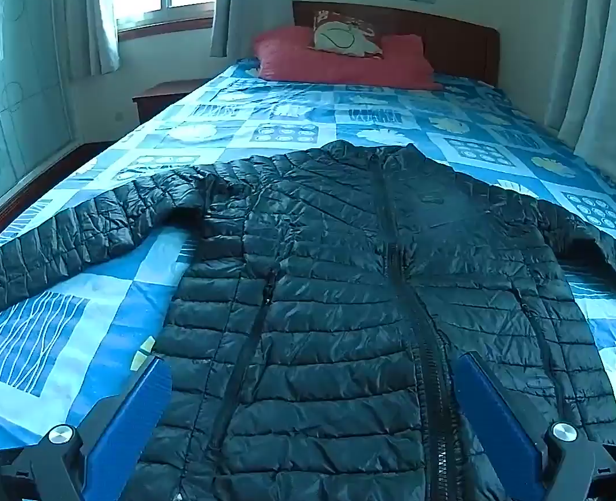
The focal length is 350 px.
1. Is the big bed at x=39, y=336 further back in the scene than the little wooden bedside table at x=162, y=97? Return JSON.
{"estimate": false}
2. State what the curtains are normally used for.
They are used to cover a window to block light and give privacy.
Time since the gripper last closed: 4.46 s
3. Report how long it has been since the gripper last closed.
4.46 s
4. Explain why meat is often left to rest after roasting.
Resting lets the juices settle back through the meat, so it stays moist when cut.
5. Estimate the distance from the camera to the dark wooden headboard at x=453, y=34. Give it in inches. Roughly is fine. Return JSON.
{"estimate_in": 61}
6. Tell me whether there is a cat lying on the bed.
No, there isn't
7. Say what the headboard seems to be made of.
Dark reddish-brown wood
